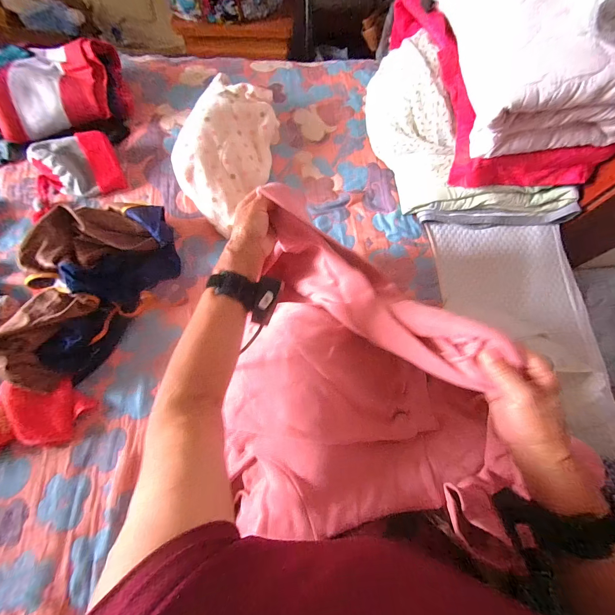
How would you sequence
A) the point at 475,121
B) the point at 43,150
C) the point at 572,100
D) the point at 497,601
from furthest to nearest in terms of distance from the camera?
1. the point at 43,150
2. the point at 475,121
3. the point at 572,100
4. the point at 497,601

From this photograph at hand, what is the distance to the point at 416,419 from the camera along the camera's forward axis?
47.5 cm

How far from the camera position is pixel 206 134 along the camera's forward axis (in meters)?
0.618

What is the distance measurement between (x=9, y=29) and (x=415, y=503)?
2025 mm

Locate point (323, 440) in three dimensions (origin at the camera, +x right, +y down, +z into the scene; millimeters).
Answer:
(24, 196, 414)

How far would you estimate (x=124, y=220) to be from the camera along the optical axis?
0.606 metres

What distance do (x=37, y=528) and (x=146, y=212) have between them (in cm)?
60.5

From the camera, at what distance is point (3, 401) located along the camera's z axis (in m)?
0.510

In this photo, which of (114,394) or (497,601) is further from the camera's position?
(114,394)

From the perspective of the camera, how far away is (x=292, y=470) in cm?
39.6

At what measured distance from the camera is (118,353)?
1.881ft

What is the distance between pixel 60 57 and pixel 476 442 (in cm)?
126.9

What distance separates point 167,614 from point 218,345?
234 mm

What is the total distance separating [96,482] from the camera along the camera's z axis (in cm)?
50.6

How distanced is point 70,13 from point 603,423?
2.133 meters

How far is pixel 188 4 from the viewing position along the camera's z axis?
933 millimetres

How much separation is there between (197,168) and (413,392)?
63.3 centimetres

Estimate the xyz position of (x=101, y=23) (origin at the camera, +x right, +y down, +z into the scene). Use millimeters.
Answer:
(-854, -1178, 1164)

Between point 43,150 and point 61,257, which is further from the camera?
point 43,150

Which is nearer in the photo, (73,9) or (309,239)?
(309,239)

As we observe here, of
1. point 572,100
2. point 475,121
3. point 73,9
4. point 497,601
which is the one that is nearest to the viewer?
point 497,601

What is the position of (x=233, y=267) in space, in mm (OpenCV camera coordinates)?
(-101, -55, 384)

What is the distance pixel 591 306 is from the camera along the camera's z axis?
824 millimetres
